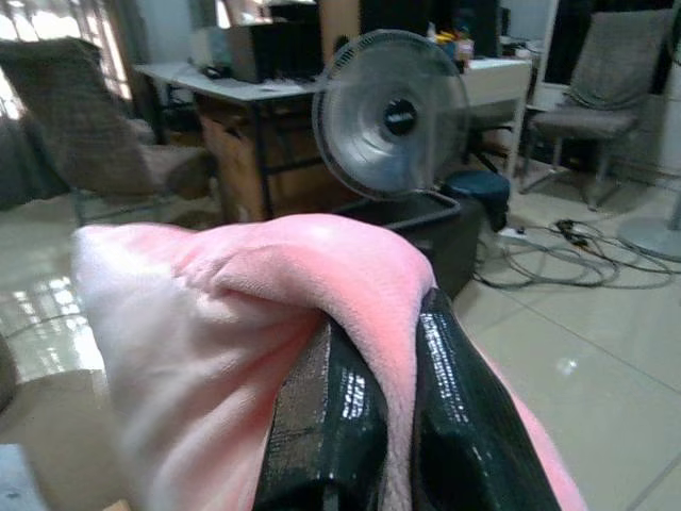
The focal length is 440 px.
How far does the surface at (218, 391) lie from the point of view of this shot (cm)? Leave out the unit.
10.2

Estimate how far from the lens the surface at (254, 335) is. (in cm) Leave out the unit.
9.7

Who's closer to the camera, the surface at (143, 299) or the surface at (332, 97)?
surface at (143, 299)

